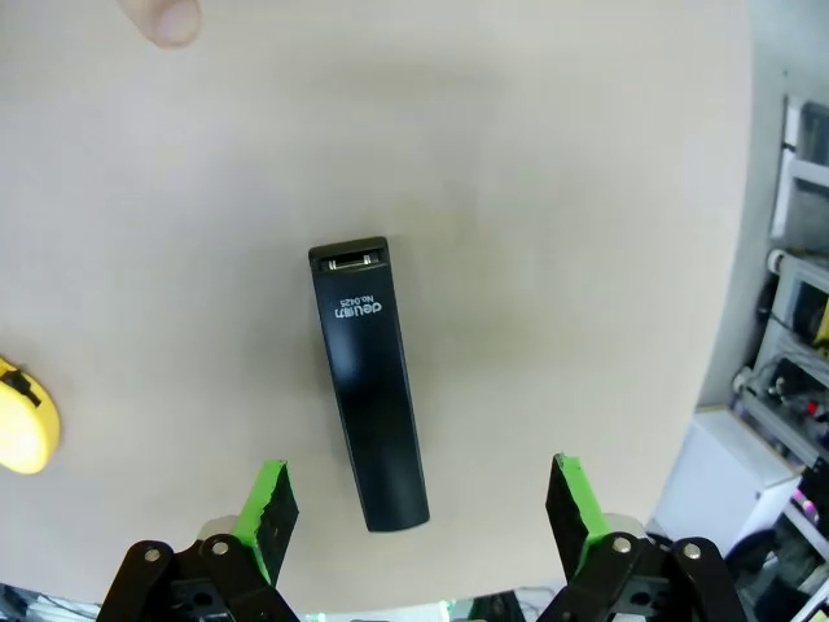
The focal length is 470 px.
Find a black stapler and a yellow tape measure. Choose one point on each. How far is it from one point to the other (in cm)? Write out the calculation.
Black stapler: pixel (369, 379), depth ~ 16.8 cm
Yellow tape measure: pixel (23, 415), depth ~ 17.0 cm
Gap in the image plane ~ 17.8 cm
Depth gap = 17.0 - 16.8 = 0.2 cm
Distance = sqrt(gap in the image plane**2 + depth gap**2) = sqrt(17.8**2 + 0.2**2) = 17.8 cm
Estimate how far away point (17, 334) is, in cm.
17.5
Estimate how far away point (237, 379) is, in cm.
20.7
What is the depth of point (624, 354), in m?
0.240
